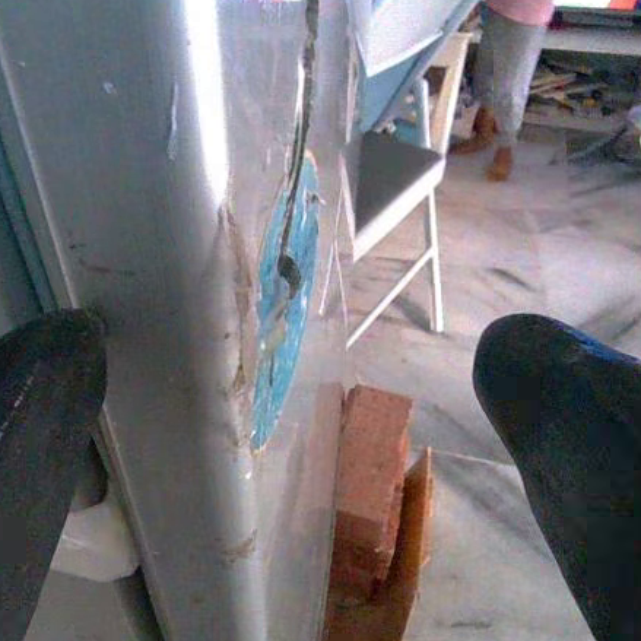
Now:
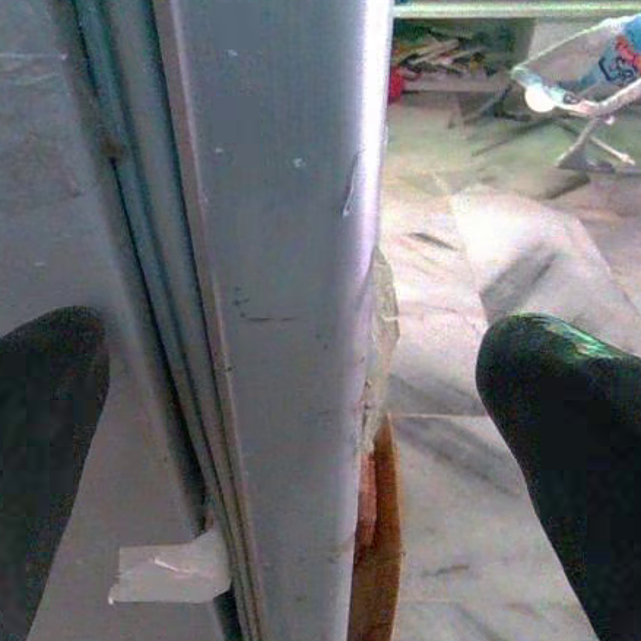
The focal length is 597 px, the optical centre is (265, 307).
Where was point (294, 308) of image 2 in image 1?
moved
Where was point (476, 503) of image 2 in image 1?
[509, 559]
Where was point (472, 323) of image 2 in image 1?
hidden
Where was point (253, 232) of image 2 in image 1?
moved
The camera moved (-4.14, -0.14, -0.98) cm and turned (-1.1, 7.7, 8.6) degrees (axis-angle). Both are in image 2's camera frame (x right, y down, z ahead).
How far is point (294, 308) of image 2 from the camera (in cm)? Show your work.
In image 1: it moved, so can't triangulate
Depth by eye ~ 9.8 cm
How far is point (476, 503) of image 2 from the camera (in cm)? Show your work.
In image 1: (509, 559)
Lens distortion: small
Corrected for the turn = (509, 559) rotated by (1.1, -7.7, -8.6) degrees = (450, 503)
Shift in x = 450 - 476 = -26 px
Pixels from centre = 450 - 265 = 185 px
Depth = (focal length * move right - pixels from centre * move ahead) / shift = (597 * (-4.14) - 185 * (-0.98)) / (-26) = (-2471.58 - (-181.3)) / (-26) = -2290.28 / (-26) = 88.1 cm
